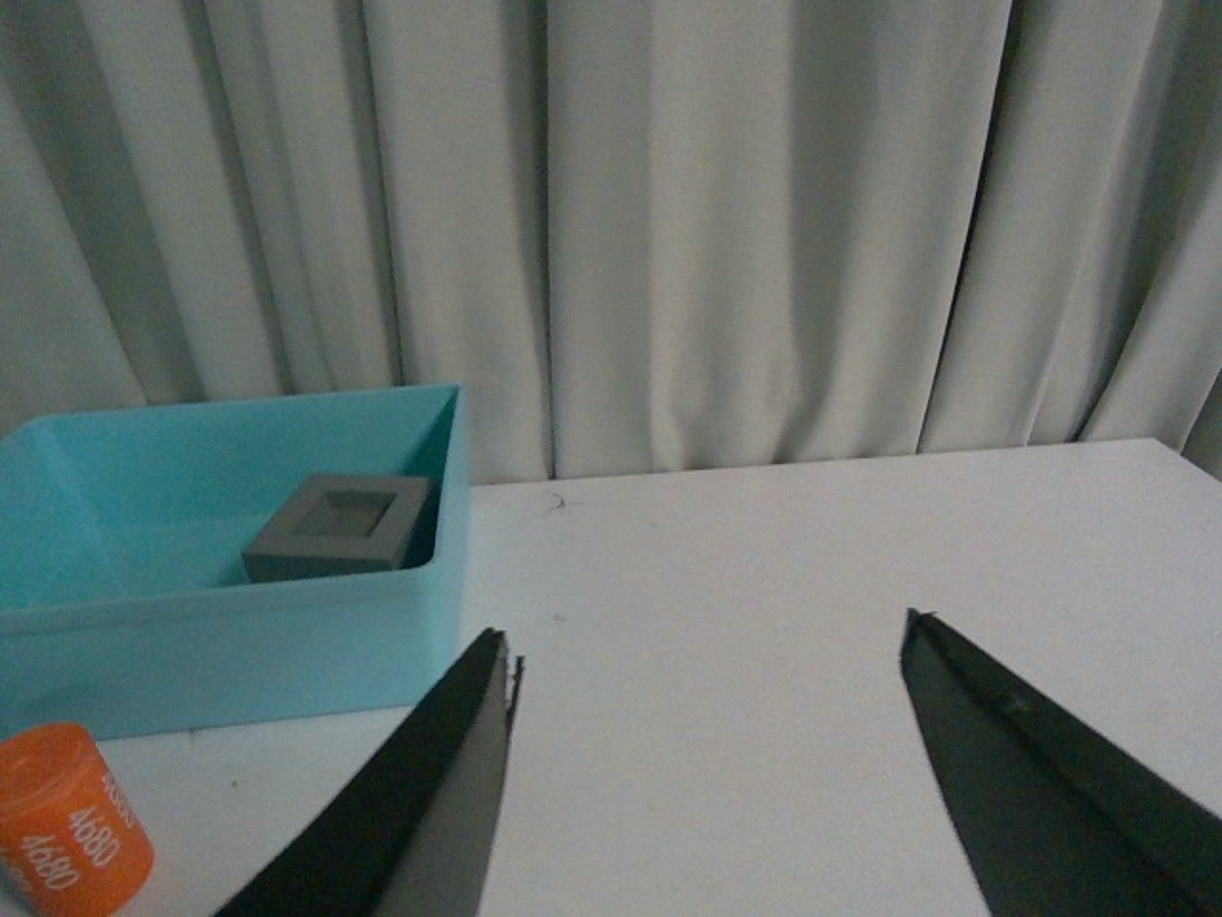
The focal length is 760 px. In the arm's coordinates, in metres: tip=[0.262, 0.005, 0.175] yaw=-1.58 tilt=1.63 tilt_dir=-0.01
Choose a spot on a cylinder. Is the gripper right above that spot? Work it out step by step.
Cylinder: pixel (75, 820)
Where the gripper would land: below the picture
Offset right in the picture: about -0.236 m
Offset up in the picture: about 0.130 m
Picture right, in the arm's axes = (cos(yaw), sin(yaw)) = (cos(-1.58), sin(-1.58)) = (-0.009, -1.000)
Picture up, in the arm's axes = (-sin(yaw), cos(yaw)) = (1.000, -0.009)
Move = offset right * picture right + offset up * picture up = -0.236 * (-0.009, -1.000) + 0.130 * (1.000, -0.009) = (0.132, 0.235) m
Goal = tip + move = (0.262, 0.005) + (0.132, 0.235) = (0.394, 0.240) m
Distance to move = sqrt(0.132^2 + 0.235^2) = 0.270 m
Lined up (within 0.02 m)? 0.270 >= 0.02, so no
